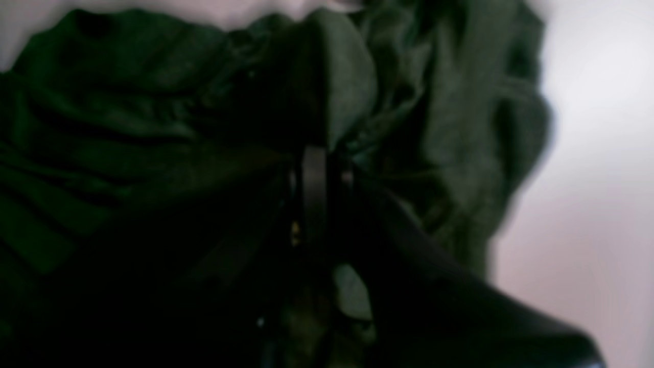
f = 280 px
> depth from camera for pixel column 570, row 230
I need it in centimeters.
18 centimeters
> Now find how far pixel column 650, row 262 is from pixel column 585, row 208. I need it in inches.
2 inches
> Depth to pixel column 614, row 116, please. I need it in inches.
7 inches
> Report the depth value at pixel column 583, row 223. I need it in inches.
7 inches
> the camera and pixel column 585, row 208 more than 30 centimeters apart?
no
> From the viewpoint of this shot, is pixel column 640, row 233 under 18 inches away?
yes
